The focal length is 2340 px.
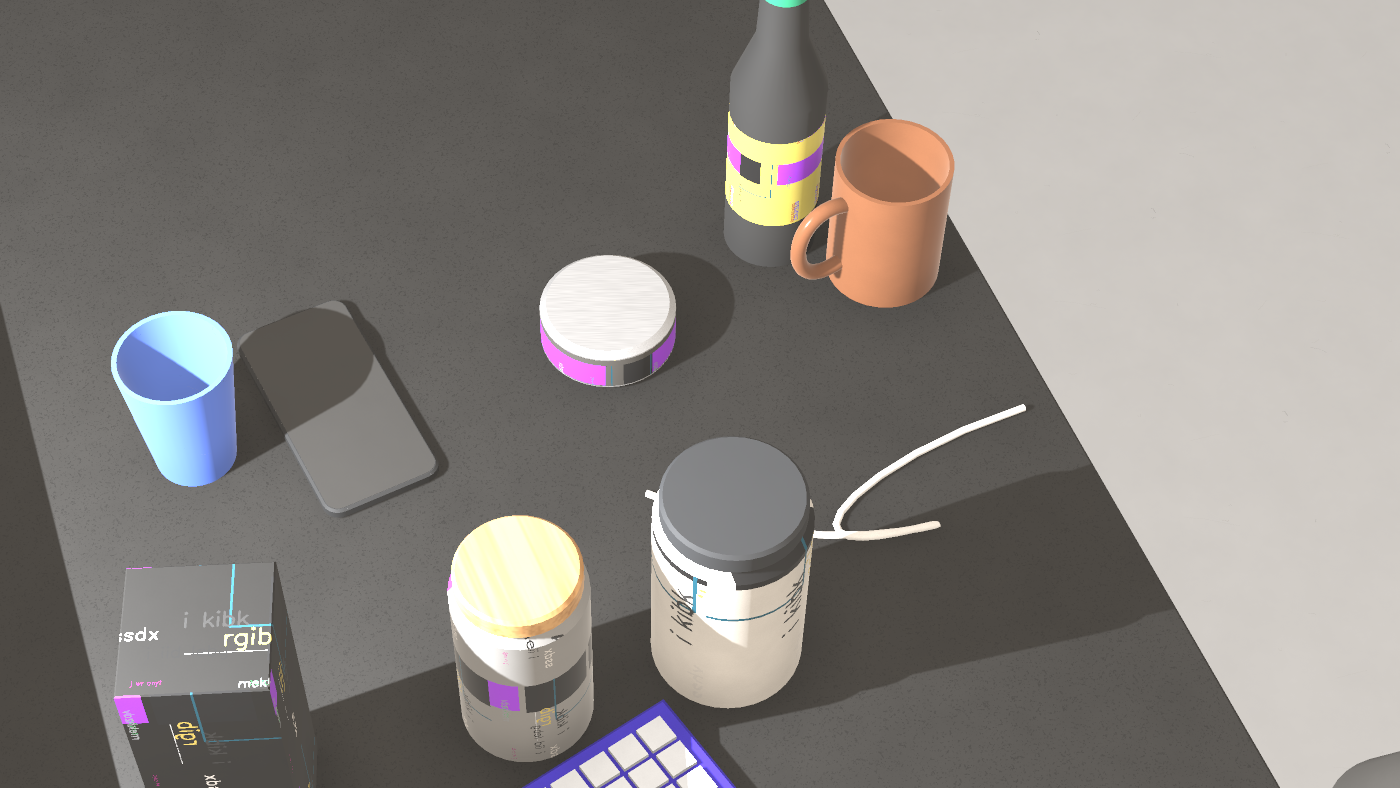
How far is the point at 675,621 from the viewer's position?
126.1 cm

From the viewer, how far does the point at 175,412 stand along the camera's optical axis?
1329 mm

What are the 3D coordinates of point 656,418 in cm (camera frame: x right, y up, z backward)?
(-2.7, -1.5, -144.1)

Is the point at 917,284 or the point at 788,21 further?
the point at 917,284

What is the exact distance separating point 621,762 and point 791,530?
0.173 metres

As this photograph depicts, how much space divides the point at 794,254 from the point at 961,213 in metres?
1.146

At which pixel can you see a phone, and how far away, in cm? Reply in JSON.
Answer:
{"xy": [337, 408], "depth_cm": 143.0}

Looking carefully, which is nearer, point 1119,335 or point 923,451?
point 923,451

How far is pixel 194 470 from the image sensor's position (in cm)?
138.7

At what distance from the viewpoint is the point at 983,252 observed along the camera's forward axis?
8.321 feet

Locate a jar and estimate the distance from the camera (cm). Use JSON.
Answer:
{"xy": [730, 571], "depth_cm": 120.6}

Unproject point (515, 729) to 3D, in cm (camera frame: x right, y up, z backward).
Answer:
(-9.9, -18.1, -125.9)

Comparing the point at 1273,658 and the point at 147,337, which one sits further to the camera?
the point at 1273,658

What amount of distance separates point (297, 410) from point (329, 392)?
0.023 meters

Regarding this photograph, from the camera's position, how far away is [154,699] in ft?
3.621

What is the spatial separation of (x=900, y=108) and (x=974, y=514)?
132.6 cm

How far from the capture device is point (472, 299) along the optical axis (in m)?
1.496

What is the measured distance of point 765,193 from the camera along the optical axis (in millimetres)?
1462

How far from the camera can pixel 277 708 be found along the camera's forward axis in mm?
1130
